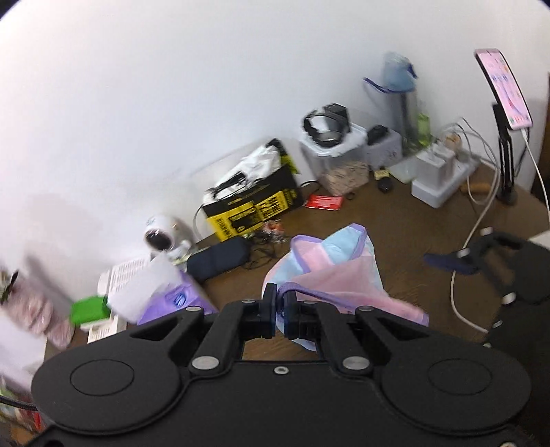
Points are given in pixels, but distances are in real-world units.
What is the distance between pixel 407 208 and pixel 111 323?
65.4cm

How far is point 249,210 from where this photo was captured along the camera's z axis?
497 mm

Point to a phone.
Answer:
[504,89]

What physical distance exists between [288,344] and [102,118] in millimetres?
514

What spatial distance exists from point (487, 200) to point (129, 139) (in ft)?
2.315

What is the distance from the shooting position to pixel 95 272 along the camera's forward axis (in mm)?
540

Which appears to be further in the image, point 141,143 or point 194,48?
point 141,143

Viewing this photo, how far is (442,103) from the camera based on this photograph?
527 millimetres

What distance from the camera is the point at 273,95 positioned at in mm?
458

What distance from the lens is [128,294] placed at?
1.098ft

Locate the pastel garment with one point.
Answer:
[340,272]

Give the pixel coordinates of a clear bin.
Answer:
[340,162]

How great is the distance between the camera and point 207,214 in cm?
47.8

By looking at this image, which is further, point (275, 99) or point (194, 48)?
point (275, 99)

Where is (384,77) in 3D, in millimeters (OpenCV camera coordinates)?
(227, -335, 469)

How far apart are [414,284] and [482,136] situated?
509 mm

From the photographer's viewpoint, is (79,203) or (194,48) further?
(79,203)

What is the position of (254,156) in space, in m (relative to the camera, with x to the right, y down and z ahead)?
(-0.049, -0.127, 0.446)

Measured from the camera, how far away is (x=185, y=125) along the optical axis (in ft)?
1.446

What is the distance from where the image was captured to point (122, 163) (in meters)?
0.433

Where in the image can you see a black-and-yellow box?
(251, 203)
